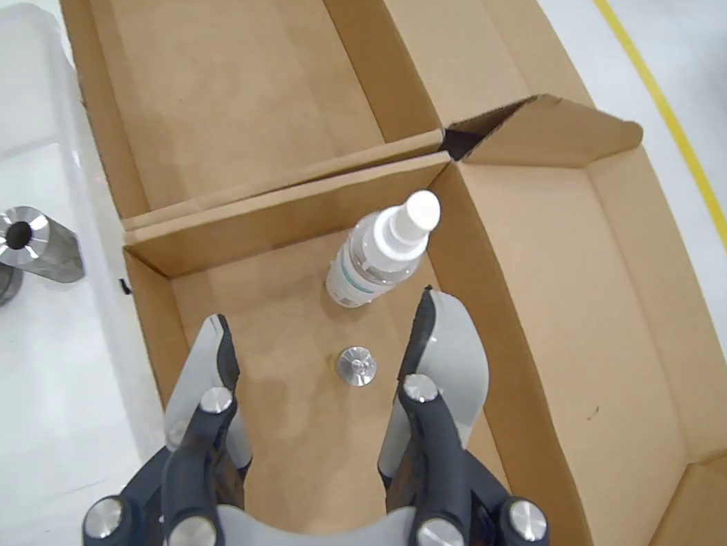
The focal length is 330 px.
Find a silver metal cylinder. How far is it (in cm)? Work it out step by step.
Pixel: (27, 240)
Endpoints: (30, 272), (48, 217)
Size in pixels = sqrt((48 - 30)^2 + (272 - 217)^2) = 58 px
Real size ≈ 3.7 cm
Depth = focal length * real size / size in pixels = 330 * 3.7 / 58 = 21.1 cm
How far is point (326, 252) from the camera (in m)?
0.265
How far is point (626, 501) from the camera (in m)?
0.222
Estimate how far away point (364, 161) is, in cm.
20.8
